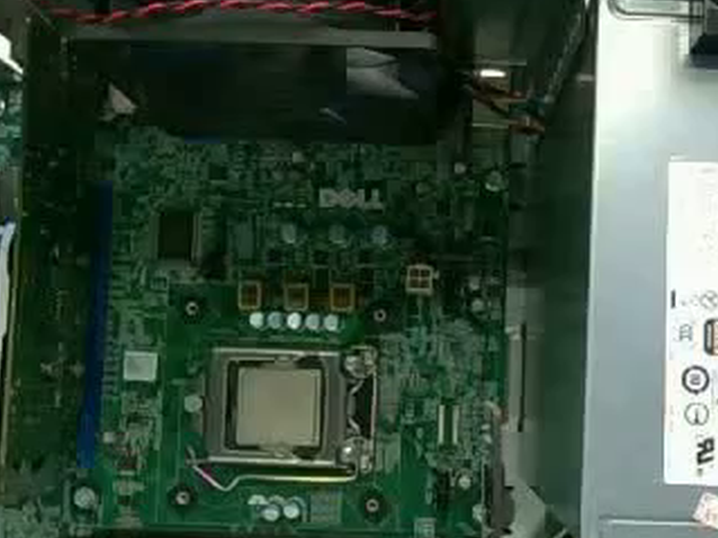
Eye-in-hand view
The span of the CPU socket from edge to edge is 4 cm.
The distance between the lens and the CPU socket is 35 cm.
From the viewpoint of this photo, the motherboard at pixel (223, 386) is 35 cm away.
